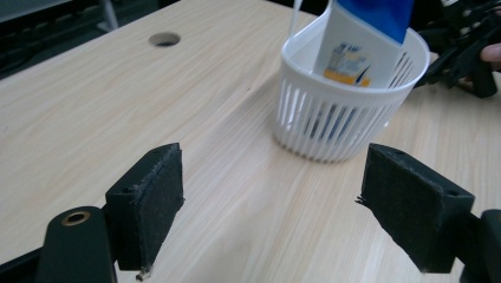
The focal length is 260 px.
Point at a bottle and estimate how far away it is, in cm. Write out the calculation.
Position in the image: (359, 56)
Edges: (325, 29), (401, 47)
Apparent size = sqrt((401 - 325)^2 + (47 - 29)^2) = 78 px
Physical size ≈ 5.6 cm
Distance from the camera = focal length * physical size / apparent size = 260 * 5.6 / 78 = 18.7 cm
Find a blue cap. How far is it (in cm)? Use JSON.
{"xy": [385, 14], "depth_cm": 16.9}
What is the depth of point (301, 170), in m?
0.263
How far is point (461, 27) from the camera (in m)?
0.311
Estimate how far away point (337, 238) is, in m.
0.219
